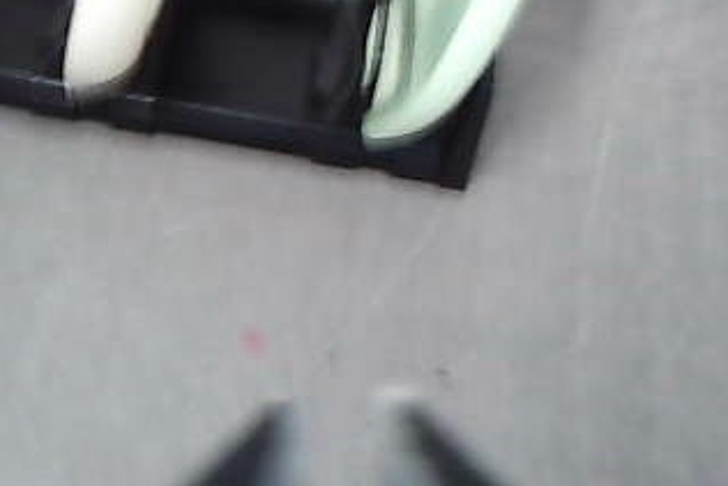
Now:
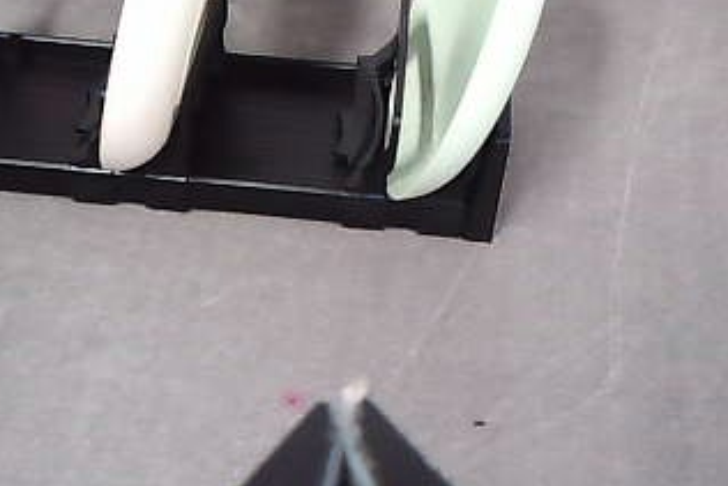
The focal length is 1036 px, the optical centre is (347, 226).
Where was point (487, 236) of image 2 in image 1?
[461, 184]
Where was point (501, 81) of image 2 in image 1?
[494, 25]
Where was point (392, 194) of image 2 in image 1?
[368, 134]
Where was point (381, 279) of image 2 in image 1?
[351, 221]
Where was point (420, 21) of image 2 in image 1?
out of view
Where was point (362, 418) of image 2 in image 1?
on the gripper
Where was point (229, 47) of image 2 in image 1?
out of view
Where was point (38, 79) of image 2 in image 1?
out of view
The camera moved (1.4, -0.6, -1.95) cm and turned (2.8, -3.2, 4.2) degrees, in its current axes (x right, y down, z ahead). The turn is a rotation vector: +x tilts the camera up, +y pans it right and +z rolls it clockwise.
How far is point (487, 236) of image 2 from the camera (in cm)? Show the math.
In image 1: (461, 184)
Lens distortion: small
With the camera's turn undone = (461, 184) rotated by (-2.8, 3.2, -4.2) degrees = (518, 224)
Disparity in x = 518 − 487 = 31 px
Pixels from centre = 518 − 347 = 171 px
Depth = (focal length × move right − pixels from centre × move ahead) ÷ disparity = (1036 × 1.4 − 171 × (-1.95)) ÷ 31 = (1450.4 − (-333.45)) ÷ 31 = 1783.85 ÷ 31 = 57.5 cm
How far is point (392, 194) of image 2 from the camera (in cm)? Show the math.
In image 1: (368, 134)
Lens distortion: small
With the camera's turn undone = (368, 134) rotated by (-2.8, 3.2, -4.2) degrees = (421, 181)
Disparity in x = 421 − 392 = 29 px
Pixels from centre = 421 − 347 = 74 px
Depth = (focal length × move right − pixels from centre × move ahead) ÷ disparity = (1036 × 1.4 − 74 × (-1.95)) ÷ 29 = (1450.4 − (-144.3)) ÷ 29 = 1594.7 ÷ 29 = 55.0 cm
